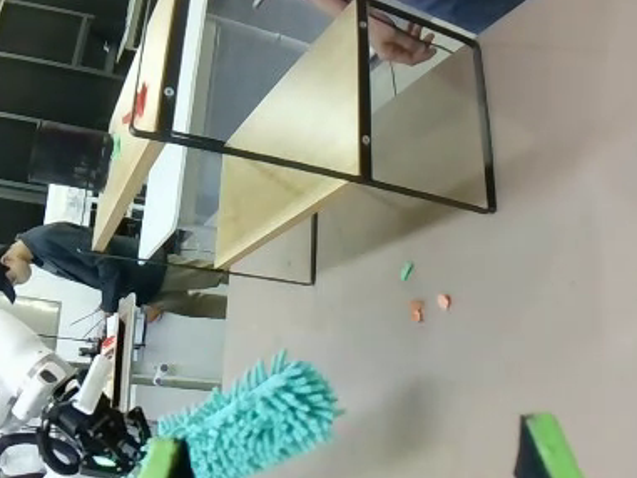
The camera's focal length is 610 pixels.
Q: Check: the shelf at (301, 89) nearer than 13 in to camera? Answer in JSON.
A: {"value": false}
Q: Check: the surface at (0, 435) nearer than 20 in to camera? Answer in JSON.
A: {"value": false}
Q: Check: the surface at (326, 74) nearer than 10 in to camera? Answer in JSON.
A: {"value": false}
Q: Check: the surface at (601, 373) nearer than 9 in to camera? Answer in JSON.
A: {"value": false}
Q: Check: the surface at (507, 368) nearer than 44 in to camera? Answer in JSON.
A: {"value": true}
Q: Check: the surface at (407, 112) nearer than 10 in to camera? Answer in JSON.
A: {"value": false}
